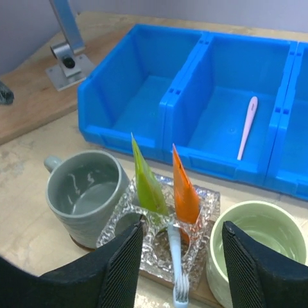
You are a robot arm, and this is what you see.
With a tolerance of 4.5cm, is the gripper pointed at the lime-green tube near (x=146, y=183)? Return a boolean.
false
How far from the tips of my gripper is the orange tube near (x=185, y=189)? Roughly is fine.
10cm
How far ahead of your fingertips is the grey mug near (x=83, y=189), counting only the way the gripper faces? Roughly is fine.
18cm
